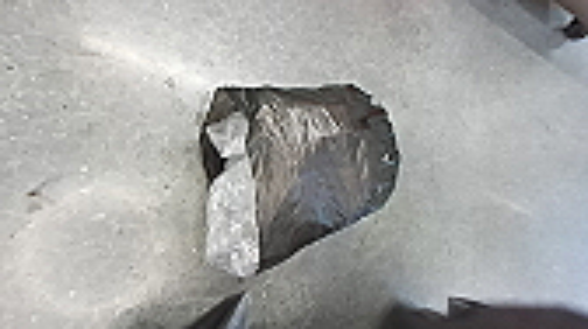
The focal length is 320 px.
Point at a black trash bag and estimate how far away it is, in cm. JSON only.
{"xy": [302, 155], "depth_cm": 46.0}
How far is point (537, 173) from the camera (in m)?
1.137
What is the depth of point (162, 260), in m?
0.582
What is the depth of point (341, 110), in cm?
50.1
